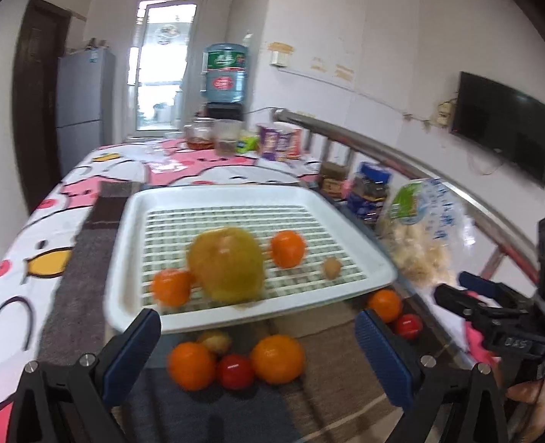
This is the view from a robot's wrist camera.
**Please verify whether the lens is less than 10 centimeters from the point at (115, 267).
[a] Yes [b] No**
[b] No

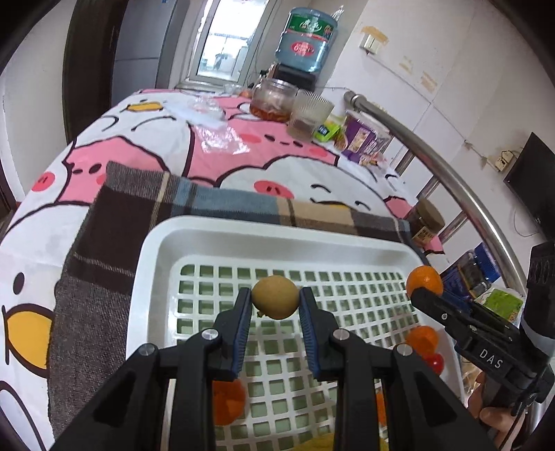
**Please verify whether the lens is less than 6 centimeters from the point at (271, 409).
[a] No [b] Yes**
[a] No

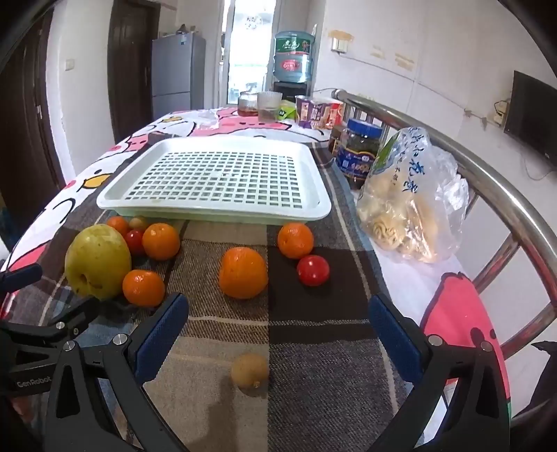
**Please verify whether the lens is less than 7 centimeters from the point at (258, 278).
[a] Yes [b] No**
[b] No

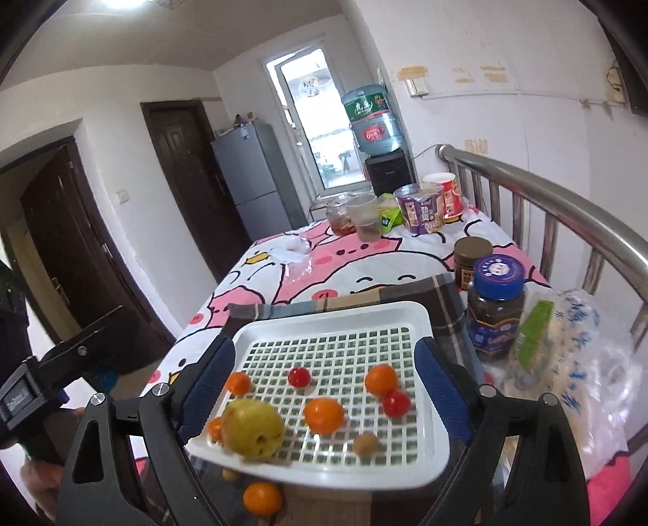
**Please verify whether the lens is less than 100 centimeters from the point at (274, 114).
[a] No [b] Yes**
[a] No

